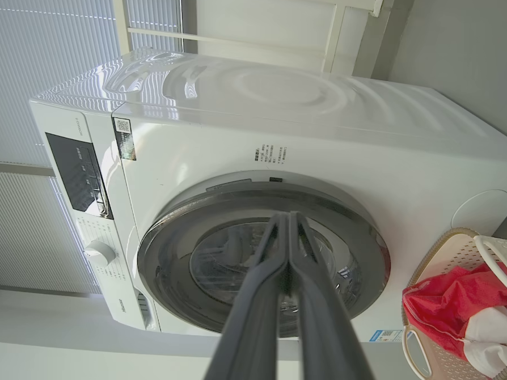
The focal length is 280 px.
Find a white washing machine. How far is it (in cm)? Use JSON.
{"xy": [200, 142], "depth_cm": 40.9}
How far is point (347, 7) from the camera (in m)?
1.07
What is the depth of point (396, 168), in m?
0.44
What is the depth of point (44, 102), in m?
0.39
